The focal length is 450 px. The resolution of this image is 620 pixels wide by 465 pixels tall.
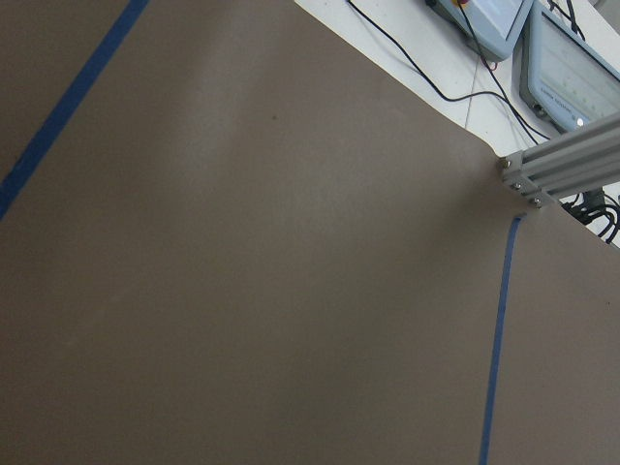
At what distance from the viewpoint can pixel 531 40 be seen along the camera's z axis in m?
0.75

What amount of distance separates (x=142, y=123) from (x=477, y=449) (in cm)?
36.0

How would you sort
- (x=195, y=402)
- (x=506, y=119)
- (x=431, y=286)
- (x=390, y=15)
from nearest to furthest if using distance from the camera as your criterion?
1. (x=195, y=402)
2. (x=431, y=286)
3. (x=390, y=15)
4. (x=506, y=119)

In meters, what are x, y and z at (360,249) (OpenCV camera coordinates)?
(0.040, 0.011, 0.359)

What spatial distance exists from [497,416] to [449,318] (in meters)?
0.10

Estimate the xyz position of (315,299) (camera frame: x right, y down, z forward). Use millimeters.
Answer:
(3, 47, 327)

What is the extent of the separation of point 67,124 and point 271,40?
17.4 centimetres

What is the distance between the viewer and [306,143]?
35.7 cm

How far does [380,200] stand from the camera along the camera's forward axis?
38.3 cm

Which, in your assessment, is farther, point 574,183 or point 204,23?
point 574,183

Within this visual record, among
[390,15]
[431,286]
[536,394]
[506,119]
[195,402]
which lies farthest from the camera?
[506,119]

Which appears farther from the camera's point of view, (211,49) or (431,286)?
(431,286)

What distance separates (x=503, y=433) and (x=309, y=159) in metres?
0.29

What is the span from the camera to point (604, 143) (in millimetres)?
388

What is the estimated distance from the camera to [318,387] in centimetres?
31.1

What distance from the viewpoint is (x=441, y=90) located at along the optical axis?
63.5cm

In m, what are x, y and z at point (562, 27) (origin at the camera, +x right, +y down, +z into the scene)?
(0.452, -0.373, 0.804)

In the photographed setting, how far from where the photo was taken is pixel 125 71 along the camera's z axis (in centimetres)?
29.3

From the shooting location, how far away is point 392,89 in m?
0.42

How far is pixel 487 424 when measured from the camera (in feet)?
1.26

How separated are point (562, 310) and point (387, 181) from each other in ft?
0.84

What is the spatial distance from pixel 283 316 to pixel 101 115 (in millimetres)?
173

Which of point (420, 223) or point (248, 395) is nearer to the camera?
point (248, 395)
